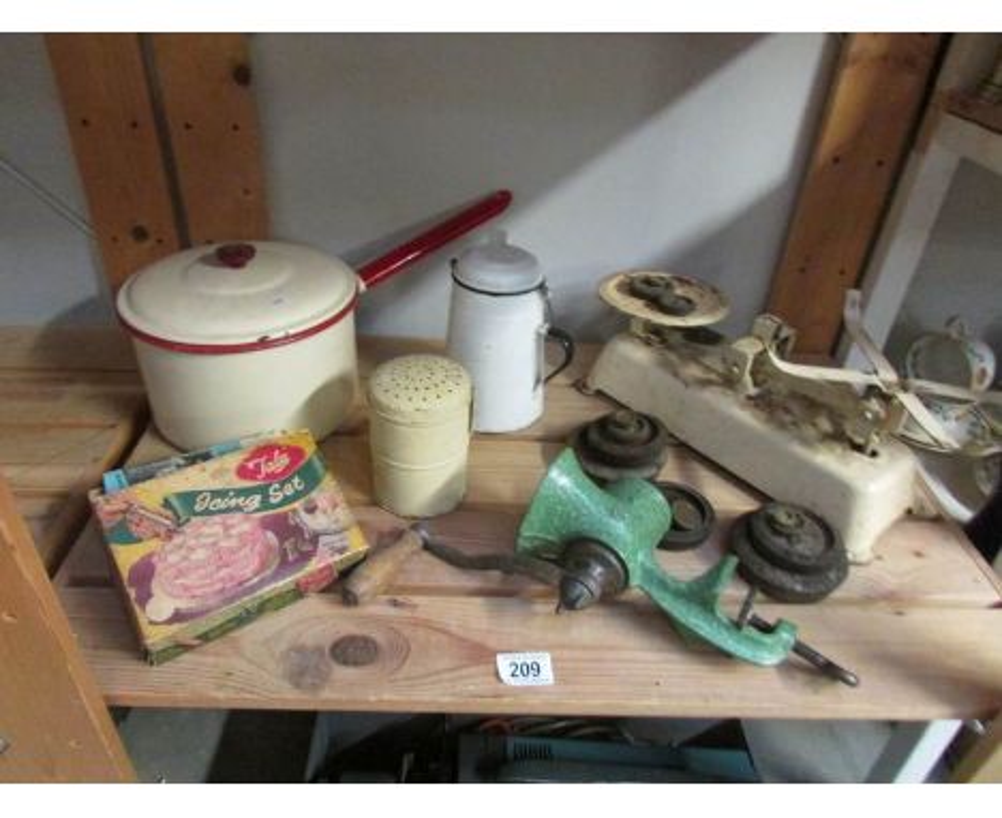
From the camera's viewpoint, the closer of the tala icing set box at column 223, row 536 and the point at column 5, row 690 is the point at column 5, row 690.
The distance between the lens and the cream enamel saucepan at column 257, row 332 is 840 millimetres.
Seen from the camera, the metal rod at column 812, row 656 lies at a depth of 775 millimetres.
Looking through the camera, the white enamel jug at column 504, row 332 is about 912 millimetres away.
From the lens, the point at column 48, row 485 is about 904 millimetres away.
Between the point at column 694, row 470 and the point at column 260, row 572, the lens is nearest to the point at column 260, row 572.
